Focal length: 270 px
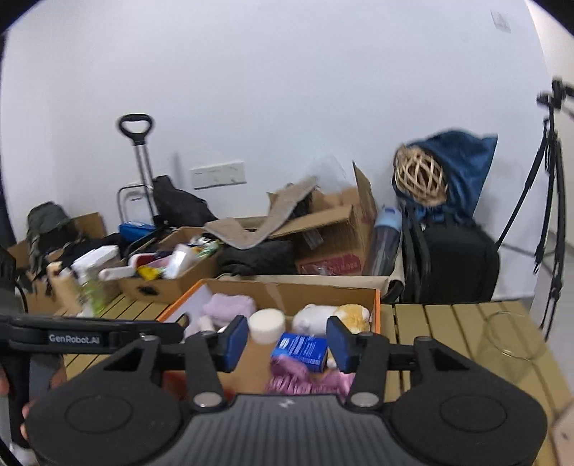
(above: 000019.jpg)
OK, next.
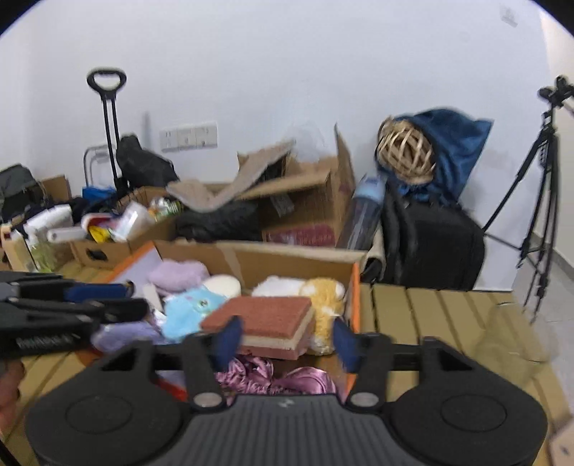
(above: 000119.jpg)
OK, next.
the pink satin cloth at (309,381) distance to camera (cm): 20.4
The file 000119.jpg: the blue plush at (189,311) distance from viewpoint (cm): 29.6
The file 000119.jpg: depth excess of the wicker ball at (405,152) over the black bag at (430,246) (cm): 11.0
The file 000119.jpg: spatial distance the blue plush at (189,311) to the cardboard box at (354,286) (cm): 19.4
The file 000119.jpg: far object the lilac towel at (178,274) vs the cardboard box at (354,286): lilac towel
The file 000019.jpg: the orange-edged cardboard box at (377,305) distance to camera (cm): 36.4
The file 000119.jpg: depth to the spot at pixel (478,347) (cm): 27.1
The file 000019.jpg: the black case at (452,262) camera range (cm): 59.5
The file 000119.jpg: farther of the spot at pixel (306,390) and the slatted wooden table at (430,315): slatted wooden table at (430,315)
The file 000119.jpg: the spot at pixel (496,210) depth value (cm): 67.5
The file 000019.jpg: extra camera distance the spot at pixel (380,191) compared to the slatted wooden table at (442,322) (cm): 54.1
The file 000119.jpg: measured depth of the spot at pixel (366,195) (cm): 54.1
